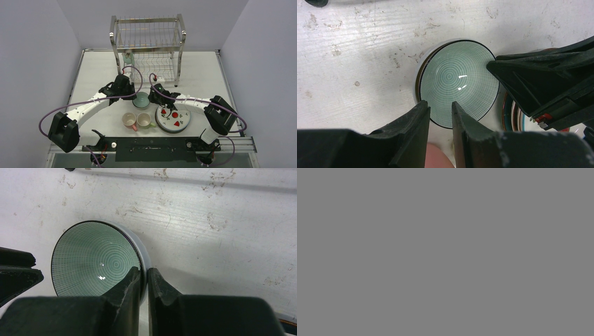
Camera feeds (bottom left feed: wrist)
Q: Find the left/right offset of the mint-green bowl at <94, 258> relative to the tips of the gripper. Answer in cm.
A: left: 6.3 cm
Q: Would the mint-green bowl at <94, 258> remain out ahead of the end effector after it moves 2.4 cm forward? (Y/N)
A: Y
